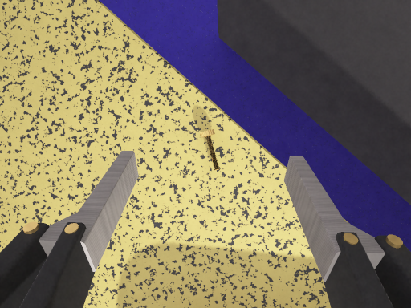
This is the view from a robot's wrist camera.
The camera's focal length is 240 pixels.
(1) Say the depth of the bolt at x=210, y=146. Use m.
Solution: 0.233
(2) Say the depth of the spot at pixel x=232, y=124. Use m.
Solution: 0.239
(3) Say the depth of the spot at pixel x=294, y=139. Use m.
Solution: 0.954
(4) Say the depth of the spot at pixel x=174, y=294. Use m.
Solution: 0.248
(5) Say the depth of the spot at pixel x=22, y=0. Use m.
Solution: 0.254
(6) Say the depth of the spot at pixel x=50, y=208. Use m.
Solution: 0.257
